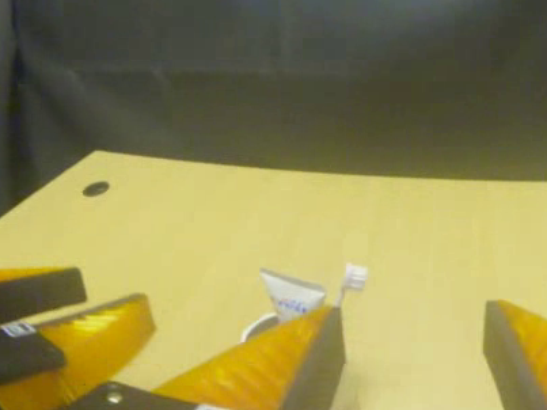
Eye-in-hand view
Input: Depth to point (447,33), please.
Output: Approx. 21.1in.
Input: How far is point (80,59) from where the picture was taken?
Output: Approx. 37.6in.
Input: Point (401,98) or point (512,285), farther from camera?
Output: Point (401,98).
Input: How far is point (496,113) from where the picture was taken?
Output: Approx. 22.5in.
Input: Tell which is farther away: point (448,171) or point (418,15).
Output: Point (448,171).
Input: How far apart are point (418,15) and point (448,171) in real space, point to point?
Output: Approx. 11.7in.
